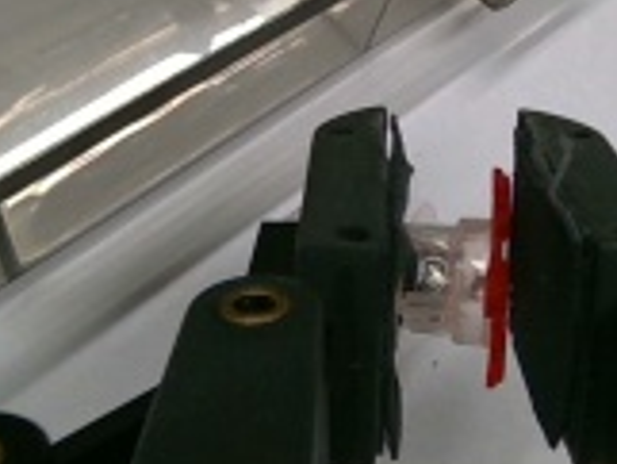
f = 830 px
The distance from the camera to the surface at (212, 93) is 11.8 centimeters.
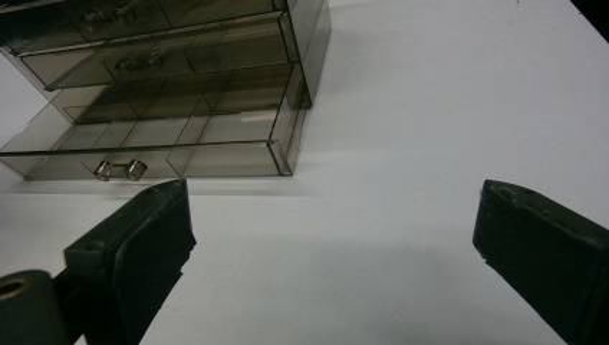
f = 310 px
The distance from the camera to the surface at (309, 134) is 21.3 centimeters.
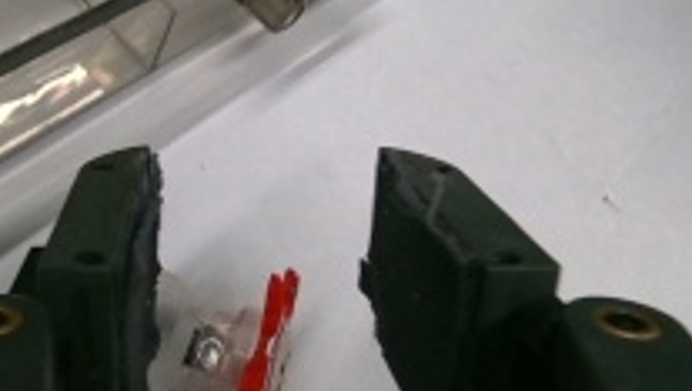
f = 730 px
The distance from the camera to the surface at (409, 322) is 9.2 centimeters.
